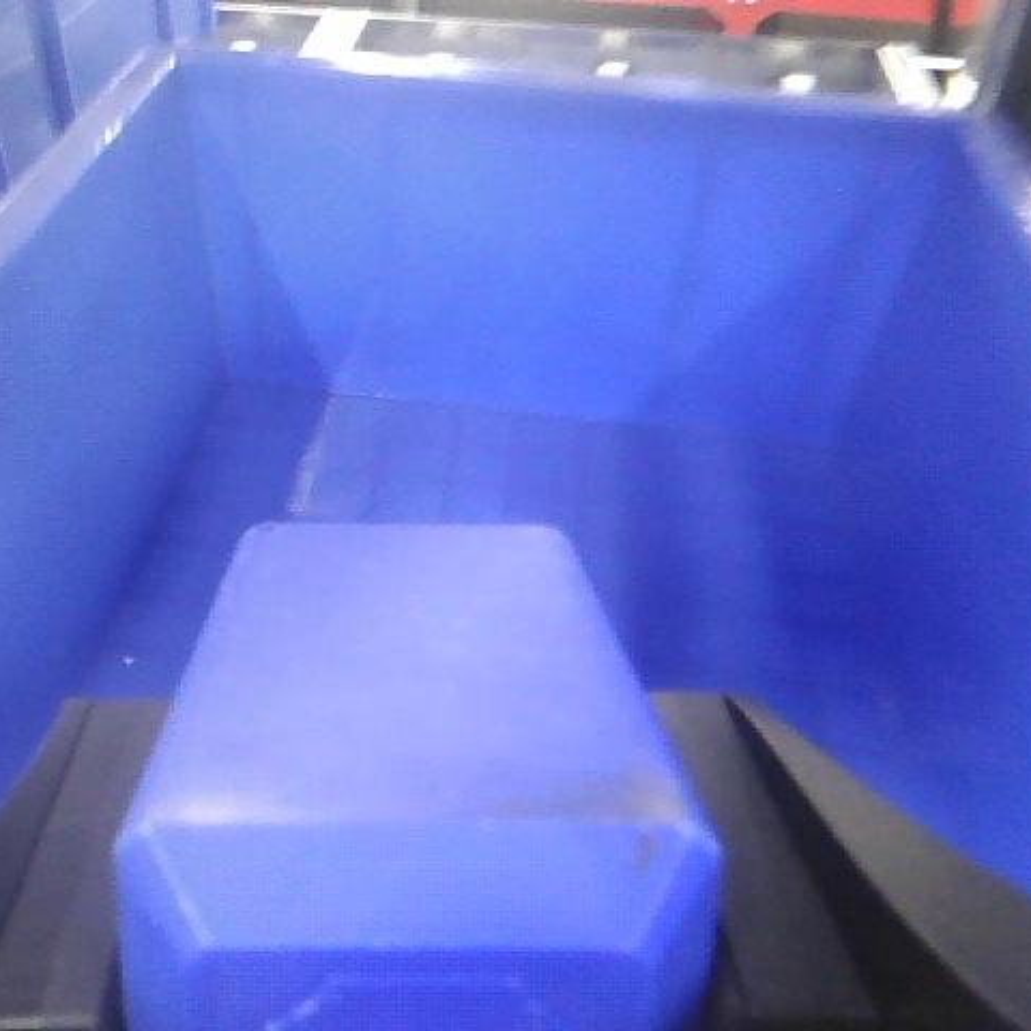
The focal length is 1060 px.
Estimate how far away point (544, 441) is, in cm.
52.5
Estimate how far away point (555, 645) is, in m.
0.09
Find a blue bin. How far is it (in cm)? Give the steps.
Location: (415, 815)
Endpoints: (147, 777), (681, 777)
Span in the image = 681 - 147 = 534 px
Actual span ≈ 3.8 cm
Depth = focal length * actual span / span in the image = 1060 * 3.8 / 534 = 7.5 cm
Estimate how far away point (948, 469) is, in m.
0.39
